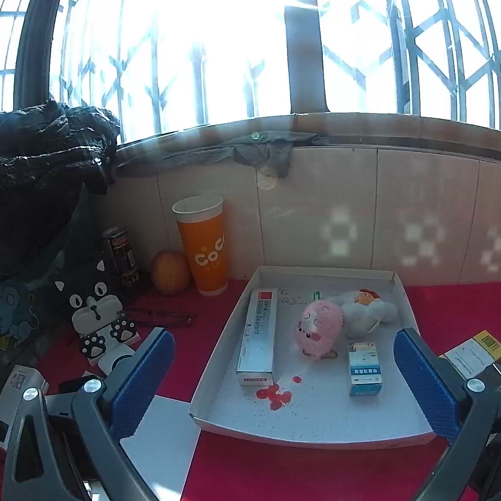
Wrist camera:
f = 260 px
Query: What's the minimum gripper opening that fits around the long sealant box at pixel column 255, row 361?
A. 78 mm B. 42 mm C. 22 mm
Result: B
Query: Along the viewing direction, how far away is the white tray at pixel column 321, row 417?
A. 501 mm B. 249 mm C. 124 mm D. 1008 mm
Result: B
